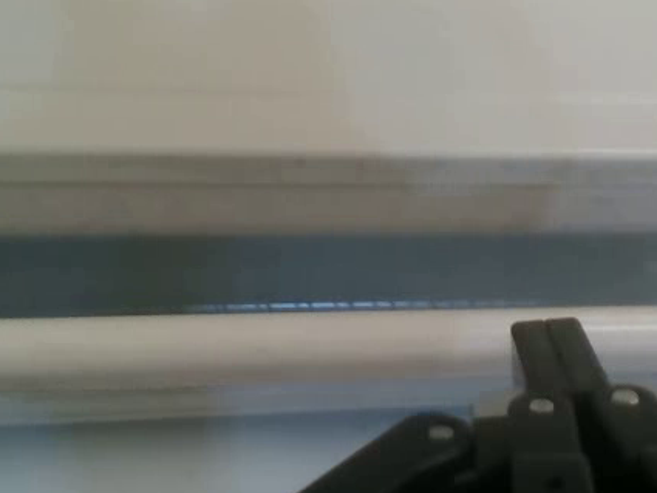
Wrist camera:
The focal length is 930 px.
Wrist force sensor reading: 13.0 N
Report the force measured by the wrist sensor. The wrist sensor measured a force of 13.0 N.
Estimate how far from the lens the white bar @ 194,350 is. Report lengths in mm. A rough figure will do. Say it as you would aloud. Two hundred forty-six millimetres.
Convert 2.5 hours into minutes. 2.5 hours is 150 minutes.
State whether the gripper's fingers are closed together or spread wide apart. The gripper's fingers are closed together.
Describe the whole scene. The view is a blurry close-up of pale, cream-coloured surfaces with horizontal edges, separated by a dark grey-blue band. A thin row of bright bluish marks runs along the bottom of the dark band. Part of a black gripper shows in the lower right corner.
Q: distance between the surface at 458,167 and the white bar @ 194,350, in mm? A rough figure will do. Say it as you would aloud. Ninety-four millimetres.
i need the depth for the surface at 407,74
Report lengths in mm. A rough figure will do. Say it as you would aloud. Two hundred seventy-eight millimetres.
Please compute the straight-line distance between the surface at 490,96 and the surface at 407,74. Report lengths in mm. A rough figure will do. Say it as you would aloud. Twenty-six millimetres.
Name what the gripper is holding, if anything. Nothing that can be seen
